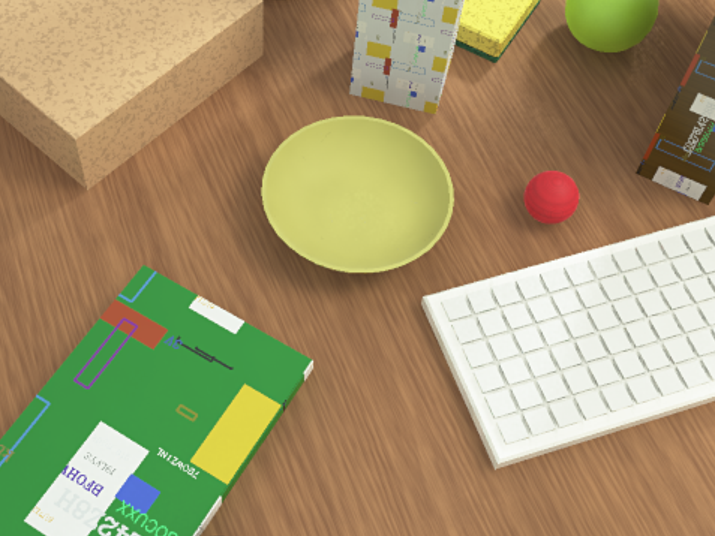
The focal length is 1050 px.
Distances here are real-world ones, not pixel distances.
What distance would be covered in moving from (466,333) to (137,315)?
228 millimetres

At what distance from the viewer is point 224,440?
680 millimetres

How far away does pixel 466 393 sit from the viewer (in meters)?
0.713

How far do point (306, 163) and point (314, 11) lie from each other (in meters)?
0.174

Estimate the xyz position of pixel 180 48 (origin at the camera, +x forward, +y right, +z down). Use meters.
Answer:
(0.787, -0.134, -0.166)

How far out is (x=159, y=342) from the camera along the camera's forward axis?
2.340ft

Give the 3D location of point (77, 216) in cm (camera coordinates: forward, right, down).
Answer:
(77.7, -21.0, -3.9)

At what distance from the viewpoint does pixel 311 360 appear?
715mm

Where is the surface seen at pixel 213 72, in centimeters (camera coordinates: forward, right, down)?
(82.7, -11.4, -15.5)

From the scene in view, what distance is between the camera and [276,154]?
0.781 meters

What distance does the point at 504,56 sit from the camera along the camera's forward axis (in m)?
0.891

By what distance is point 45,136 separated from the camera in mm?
777

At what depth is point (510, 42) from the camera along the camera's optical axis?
895 mm

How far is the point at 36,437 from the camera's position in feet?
2.200
